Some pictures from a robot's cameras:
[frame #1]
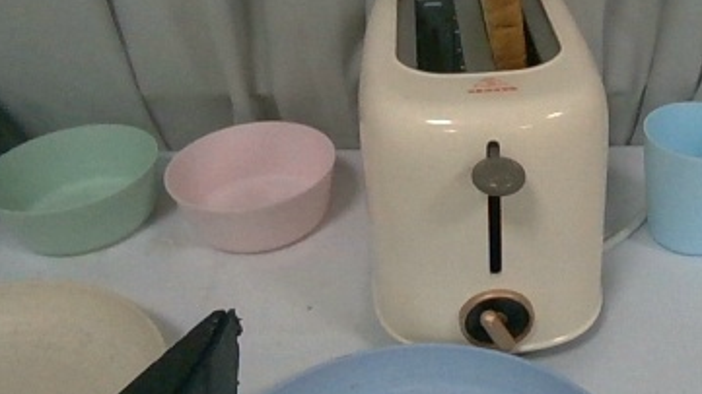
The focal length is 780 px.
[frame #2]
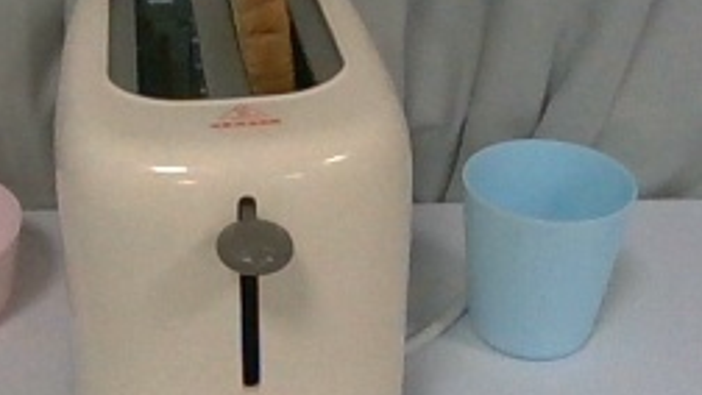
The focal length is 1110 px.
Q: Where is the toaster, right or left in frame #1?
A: Right
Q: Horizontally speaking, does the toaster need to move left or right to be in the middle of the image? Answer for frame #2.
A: Right
